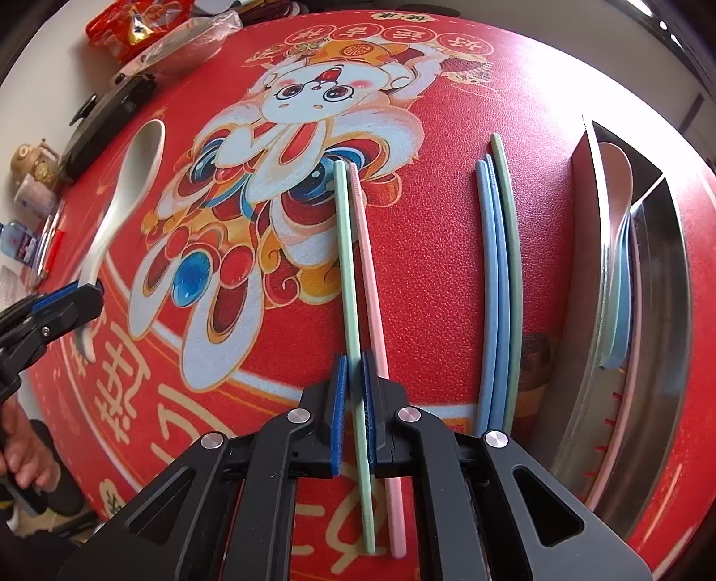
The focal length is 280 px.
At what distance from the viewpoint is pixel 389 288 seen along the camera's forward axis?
13.7 cm

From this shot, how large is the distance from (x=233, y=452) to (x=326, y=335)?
0.076 metres

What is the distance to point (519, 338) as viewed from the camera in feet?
0.373

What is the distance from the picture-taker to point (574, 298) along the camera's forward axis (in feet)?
0.359

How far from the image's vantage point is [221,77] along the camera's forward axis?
252 mm

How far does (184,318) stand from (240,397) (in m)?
0.065

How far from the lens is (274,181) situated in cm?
16.9

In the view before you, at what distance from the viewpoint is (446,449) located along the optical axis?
62mm

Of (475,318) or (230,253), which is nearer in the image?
(475,318)

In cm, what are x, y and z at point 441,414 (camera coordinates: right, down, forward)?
(4.1, 5.5, 11.5)

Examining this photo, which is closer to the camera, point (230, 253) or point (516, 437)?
point (516, 437)

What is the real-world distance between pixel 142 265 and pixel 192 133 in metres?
0.151

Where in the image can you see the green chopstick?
[347,267]

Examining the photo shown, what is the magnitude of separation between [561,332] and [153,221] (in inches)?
11.77

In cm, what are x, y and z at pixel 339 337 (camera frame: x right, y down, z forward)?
(-0.7, 2.0, 13.3)

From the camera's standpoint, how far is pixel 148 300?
161 mm

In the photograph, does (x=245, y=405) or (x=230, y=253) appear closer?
(x=245, y=405)

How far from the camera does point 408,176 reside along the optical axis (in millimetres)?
154
